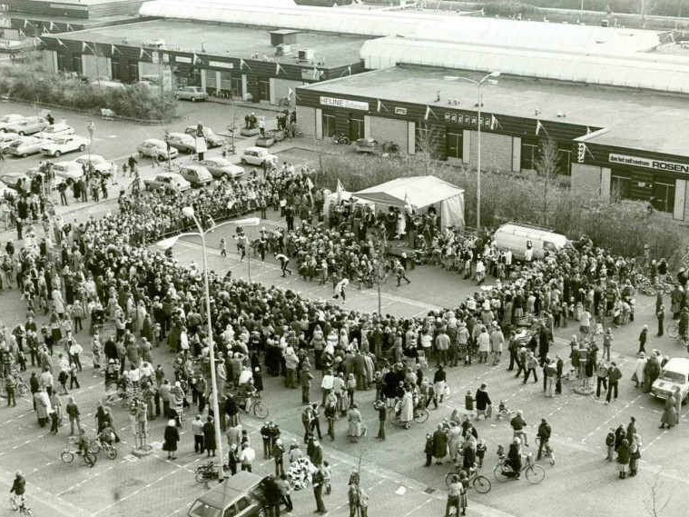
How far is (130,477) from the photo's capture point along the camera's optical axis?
3145 cm

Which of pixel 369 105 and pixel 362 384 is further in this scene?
pixel 369 105

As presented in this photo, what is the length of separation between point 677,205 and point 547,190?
7026 millimetres

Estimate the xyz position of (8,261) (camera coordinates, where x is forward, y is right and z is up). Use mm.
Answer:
(47885, -15215, -123)

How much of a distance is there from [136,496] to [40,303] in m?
17.0

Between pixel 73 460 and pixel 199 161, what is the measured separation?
3386cm

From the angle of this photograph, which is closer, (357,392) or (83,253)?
(357,392)

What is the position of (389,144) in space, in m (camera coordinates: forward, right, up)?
(65.95, 2.83, 7.07)

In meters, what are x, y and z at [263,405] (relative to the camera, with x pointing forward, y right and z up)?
(35.58, -2.72, -4.94)

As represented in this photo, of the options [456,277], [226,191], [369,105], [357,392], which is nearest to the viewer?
[357,392]

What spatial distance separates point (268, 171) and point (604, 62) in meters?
23.8

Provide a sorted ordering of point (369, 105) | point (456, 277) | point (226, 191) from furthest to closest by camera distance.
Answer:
point (369, 105) > point (226, 191) > point (456, 277)

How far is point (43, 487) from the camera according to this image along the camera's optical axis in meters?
31.1

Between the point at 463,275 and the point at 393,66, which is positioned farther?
the point at 393,66

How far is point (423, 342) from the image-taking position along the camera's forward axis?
37.4m

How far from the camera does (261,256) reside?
49354mm

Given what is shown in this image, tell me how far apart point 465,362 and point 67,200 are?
30.0 metres

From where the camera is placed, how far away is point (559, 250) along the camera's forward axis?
46.1 m

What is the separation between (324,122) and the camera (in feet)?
230

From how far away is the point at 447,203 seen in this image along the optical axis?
50997mm

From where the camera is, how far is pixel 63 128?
72082 millimetres

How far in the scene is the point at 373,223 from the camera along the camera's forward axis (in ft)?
170

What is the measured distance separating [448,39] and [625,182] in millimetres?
26440
